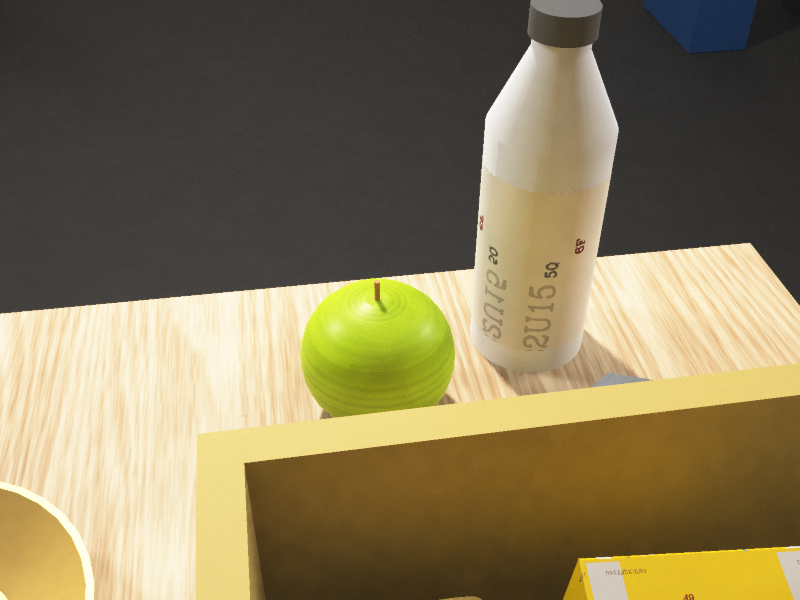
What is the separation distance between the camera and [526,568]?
12.91 inches

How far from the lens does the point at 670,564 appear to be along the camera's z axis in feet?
0.82

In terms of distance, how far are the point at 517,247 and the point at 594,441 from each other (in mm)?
153

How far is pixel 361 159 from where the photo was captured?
1842 millimetres

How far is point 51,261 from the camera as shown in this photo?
1.57 m

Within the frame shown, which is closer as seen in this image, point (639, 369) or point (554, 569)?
point (554, 569)

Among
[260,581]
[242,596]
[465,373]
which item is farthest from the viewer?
[465,373]

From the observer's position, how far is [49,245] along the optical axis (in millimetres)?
1605

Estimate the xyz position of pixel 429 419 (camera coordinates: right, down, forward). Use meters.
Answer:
(0.009, 0.037, 0.282)

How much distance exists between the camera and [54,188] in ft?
5.74

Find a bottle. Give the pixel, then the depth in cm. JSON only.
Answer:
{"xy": [543, 194], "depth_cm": 40.3}

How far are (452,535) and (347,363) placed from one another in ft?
0.37

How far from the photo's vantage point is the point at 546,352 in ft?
1.52

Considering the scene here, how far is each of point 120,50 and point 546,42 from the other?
2077 millimetres

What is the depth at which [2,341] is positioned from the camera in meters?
0.49

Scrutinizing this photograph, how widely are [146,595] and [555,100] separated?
26.7cm

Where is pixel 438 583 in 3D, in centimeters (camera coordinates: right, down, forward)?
(1.4, 10.2, 32.5)

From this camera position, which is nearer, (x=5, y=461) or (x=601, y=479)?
(x=601, y=479)
